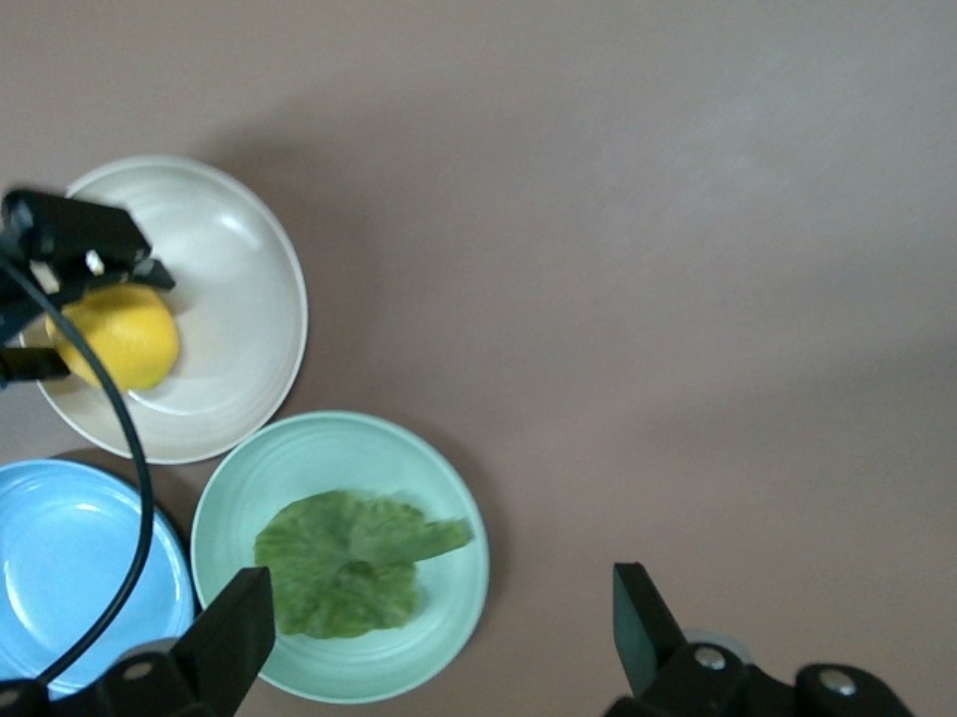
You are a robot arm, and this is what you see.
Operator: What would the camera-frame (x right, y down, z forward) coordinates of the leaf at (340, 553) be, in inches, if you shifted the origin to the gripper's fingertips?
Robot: (-3.2, 2.6, 8.3)
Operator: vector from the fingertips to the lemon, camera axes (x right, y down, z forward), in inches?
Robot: (-7.7, -3.2, 6.7)
